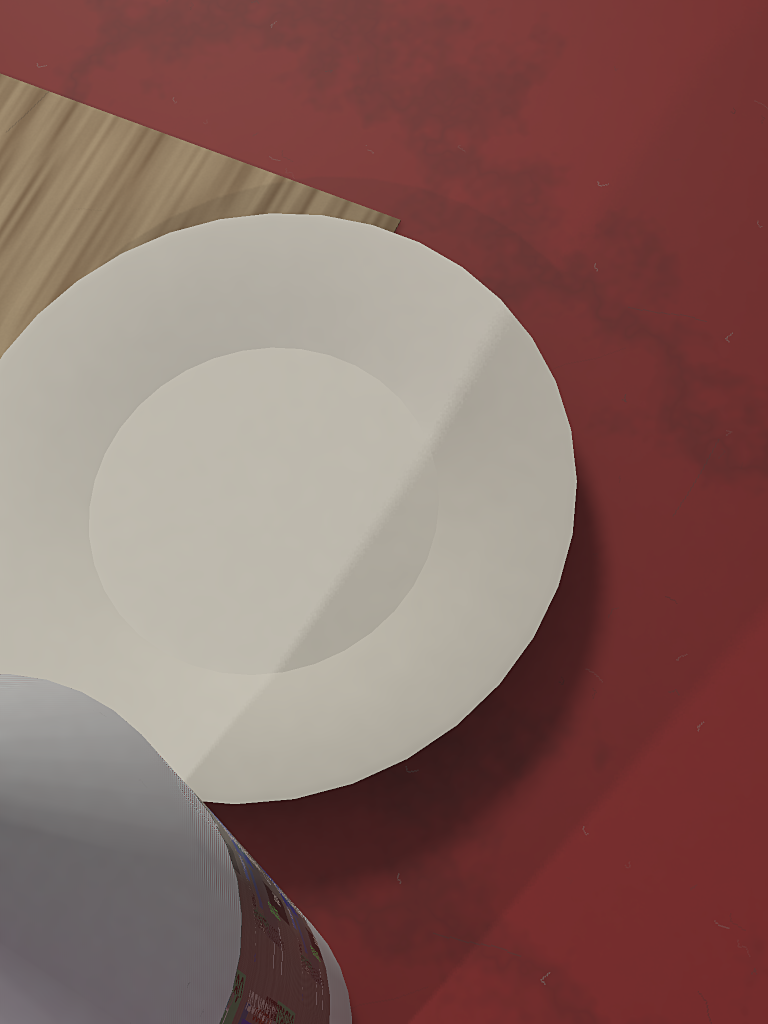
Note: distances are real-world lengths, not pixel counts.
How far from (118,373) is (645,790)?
0.196m

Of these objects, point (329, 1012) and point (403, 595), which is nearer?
point (329, 1012)

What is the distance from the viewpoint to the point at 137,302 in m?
0.523

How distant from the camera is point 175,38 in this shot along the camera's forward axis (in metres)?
0.577

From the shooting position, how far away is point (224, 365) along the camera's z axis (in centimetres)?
52.2

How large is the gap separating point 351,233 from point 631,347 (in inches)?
3.53

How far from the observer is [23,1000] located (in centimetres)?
24.8

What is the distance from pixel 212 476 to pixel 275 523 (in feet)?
0.081

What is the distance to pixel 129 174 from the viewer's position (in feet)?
1.828

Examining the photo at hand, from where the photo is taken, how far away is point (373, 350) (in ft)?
1.689

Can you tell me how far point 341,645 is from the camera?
483 millimetres

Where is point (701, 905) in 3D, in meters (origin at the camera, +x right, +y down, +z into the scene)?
(0.082, 0.101, 0.449)

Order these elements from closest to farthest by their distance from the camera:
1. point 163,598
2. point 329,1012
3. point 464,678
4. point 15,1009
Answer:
1. point 15,1009
2. point 329,1012
3. point 464,678
4. point 163,598

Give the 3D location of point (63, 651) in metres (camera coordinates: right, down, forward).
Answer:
(-0.089, 0.039, 0.484)

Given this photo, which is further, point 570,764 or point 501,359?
point 501,359

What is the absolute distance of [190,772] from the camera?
0.462 m

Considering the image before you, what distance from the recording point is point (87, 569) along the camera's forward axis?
0.500 m

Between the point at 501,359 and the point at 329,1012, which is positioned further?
the point at 501,359

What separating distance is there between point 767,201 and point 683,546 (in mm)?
115

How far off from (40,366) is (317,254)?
0.089m

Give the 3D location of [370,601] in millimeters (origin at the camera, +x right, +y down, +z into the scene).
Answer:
(-4, 25, 487)

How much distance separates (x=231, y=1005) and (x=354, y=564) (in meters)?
0.198

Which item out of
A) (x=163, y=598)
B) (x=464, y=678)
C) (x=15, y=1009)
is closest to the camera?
(x=15, y=1009)
